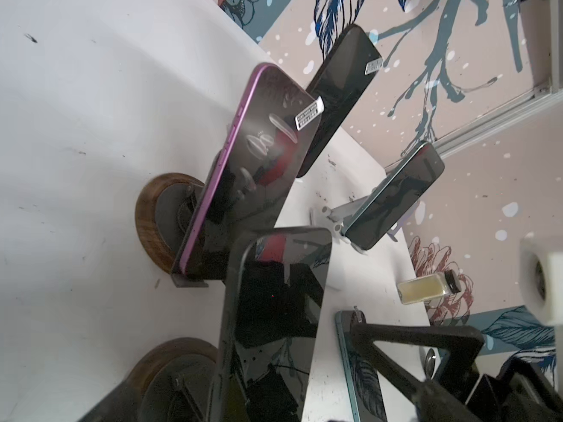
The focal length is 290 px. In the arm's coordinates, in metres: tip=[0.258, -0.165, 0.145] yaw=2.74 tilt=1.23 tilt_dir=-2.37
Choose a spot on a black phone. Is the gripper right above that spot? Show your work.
Black phone: at (420, 167)
Going straight down, the gripper lands at: (109, 410)
Offset right in the image ≈ 0.232 m
Offset up in the image ≈ 0.243 m
Image right, in the arm's axes = (cos(yaw), sin(yaw)) = (cos(2.74), sin(2.74)) = (-0.920, 0.391)
Image up, in the arm's axes = (-sin(yaw), cos(yaw)) = (-0.391, -0.920)
Move = offset right × image right + offset up × image up = 0.232 × (-0.920, 0.391) + 0.243 × (-0.391, -0.920) = (-0.308, -0.133) m
Goal = tip + move = (0.258, -0.165) + (-0.308, -0.133) = (-0.050, -0.298) m
Distance to move = √((-0.308)² + (-0.133)²) = 0.335 m
Lined up (within 0.02 m)? 0.335 ≥ 0.02, so no
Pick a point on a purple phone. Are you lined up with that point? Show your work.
Purple phone: at (256, 167)
Going straight down, the gripper lands at: (109, 410)
Offset right in the image ≈ 0.020 m
Offset up in the image ≈ 0.135 m
Image right, in the arm's axes = (cos(yaw), sin(yaw)) = (cos(2.74), sin(2.74)) = (-0.920, 0.391)
Image up, in the arm's axes = (-sin(yaw), cos(yaw)) = (-0.391, -0.920)
Move = offset right × image right + offset up × image up = 0.020 × (-0.920, 0.391) + 0.135 × (-0.391, -0.920) = (-0.071, -0.116) m
Goal = tip + move = (0.258, -0.165) + (-0.071, -0.116) = (0.187, -0.281) m
Distance to move = √((-0.071)² + (-0.116)²) = 0.136 m
Lined up (within 0.02 m)? 0.136 ≥ 0.02, so no
